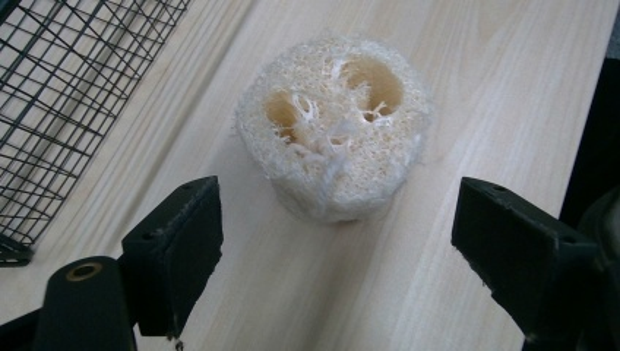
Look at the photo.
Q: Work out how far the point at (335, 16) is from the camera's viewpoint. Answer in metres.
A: 0.195 metres, roughly.
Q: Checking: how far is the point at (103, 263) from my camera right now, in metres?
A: Around 0.065 metres.
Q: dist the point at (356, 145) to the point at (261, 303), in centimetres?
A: About 10.6 centimetres, straight-line.
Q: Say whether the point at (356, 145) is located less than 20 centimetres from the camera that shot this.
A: Yes
